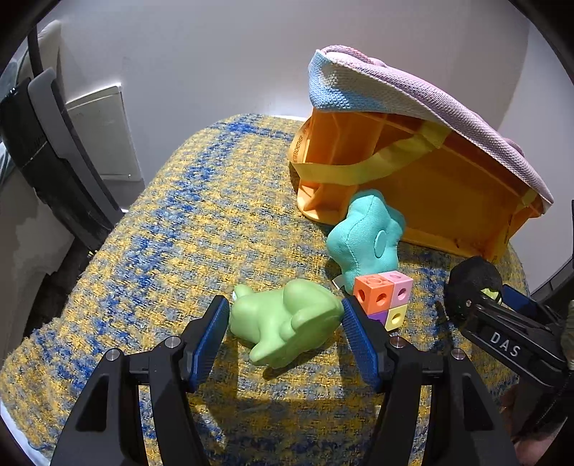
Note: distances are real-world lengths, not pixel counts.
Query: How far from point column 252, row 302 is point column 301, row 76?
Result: 0.406 m
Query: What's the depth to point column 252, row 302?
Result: 0.104 m
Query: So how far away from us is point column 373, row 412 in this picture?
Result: 0.106 m
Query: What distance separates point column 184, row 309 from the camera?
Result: 0.134 m
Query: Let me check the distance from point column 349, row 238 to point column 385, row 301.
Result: 0.048 m
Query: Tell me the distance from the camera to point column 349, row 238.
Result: 0.138 m
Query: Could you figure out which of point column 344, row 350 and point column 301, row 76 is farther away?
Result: point column 301, row 76
